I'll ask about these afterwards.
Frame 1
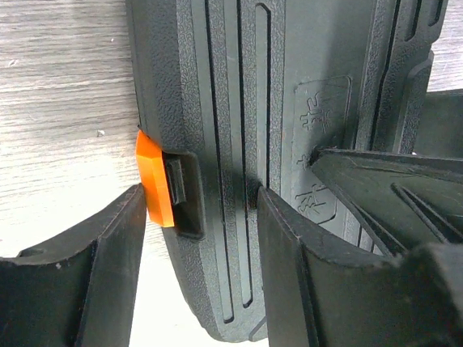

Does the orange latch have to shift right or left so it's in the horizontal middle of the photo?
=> right
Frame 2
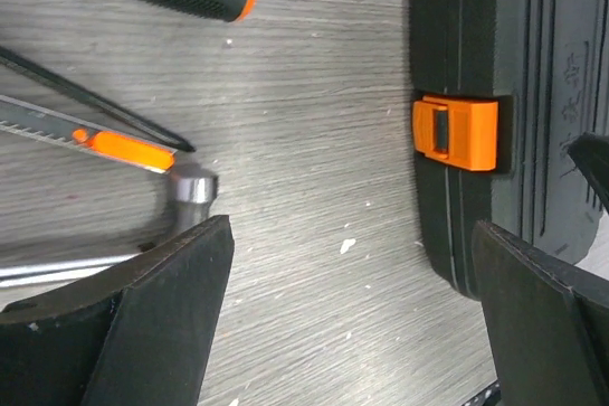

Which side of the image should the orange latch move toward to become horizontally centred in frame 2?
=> left
